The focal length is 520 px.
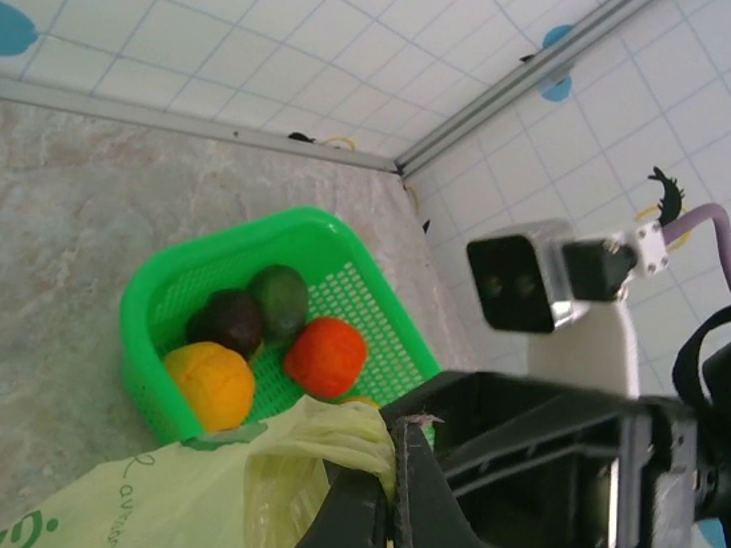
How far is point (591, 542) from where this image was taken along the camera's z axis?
0.16 m

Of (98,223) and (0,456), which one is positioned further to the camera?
(98,223)

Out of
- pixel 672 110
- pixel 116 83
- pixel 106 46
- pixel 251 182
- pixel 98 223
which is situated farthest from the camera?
pixel 672 110

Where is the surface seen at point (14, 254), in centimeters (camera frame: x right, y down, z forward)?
(-25.4, -1.4, 38.1)

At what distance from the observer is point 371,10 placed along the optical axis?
552 millimetres

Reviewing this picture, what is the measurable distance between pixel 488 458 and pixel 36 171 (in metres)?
0.42

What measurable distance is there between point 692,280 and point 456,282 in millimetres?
350

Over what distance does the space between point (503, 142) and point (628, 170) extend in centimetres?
19.5

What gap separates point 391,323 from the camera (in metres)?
0.52

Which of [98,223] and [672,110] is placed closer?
[98,223]

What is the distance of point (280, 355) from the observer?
503 millimetres

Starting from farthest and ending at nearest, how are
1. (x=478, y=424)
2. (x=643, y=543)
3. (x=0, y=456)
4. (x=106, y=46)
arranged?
(x=106, y=46), (x=0, y=456), (x=478, y=424), (x=643, y=543)

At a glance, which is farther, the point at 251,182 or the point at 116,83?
the point at 251,182

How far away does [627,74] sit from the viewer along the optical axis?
70.6 centimetres

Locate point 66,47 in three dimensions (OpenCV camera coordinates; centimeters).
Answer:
(-26.1, -19.7, 45.6)

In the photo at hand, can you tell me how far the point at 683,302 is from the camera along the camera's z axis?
0.68 m

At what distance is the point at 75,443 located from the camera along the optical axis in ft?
1.17

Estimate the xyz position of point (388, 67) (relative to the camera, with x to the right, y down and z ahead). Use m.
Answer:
(0.030, -0.263, 0.660)

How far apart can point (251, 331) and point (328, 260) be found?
0.12 meters

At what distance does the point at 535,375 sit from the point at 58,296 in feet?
1.13

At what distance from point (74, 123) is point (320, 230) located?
0.24m

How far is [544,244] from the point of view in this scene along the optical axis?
19.3 cm

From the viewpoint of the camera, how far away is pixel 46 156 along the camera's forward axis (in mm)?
431
